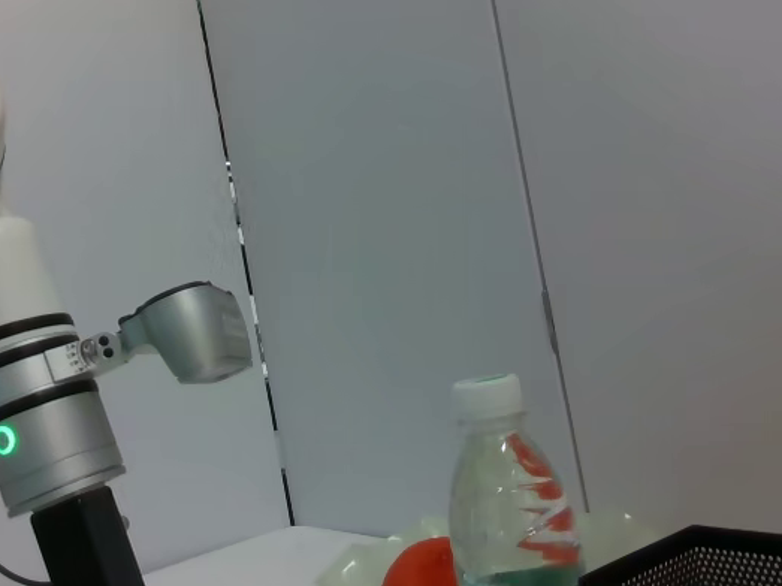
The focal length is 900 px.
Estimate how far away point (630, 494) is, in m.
0.642
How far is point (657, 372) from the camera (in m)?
0.612
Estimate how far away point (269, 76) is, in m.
0.923
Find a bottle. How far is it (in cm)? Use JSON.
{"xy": [518, 558], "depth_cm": 40.4}
